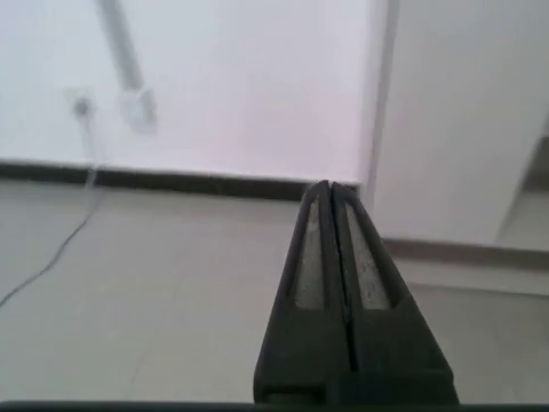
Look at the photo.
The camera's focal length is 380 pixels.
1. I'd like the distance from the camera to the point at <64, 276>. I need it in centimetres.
The camera sees the point at <64, 276> at a depth of 89.8 cm.
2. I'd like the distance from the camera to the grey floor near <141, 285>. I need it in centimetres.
The camera sees the grey floor near <141, 285> at a depth of 86.4 cm.
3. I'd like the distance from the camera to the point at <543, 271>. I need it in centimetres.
The camera sees the point at <543, 271> at a depth of 79.6 cm.
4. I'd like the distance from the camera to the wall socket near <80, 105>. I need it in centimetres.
The camera sees the wall socket near <80, 105> at a depth of 100.3 cm.
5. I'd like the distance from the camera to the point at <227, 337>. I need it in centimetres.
The camera sees the point at <227, 337> at a depth of 74.9 cm.
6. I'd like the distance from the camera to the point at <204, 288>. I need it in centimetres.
The camera sees the point at <204, 288> at a depth of 84.4 cm.
